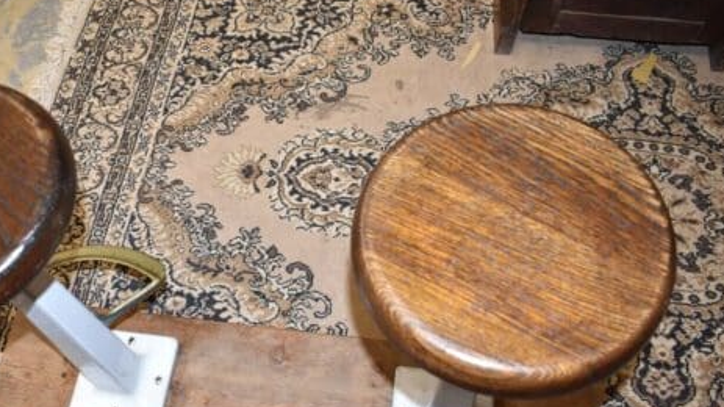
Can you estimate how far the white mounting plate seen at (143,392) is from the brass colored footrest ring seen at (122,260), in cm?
Approximately 20 centimetres
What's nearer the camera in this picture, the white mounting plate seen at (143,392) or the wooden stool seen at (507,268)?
The wooden stool
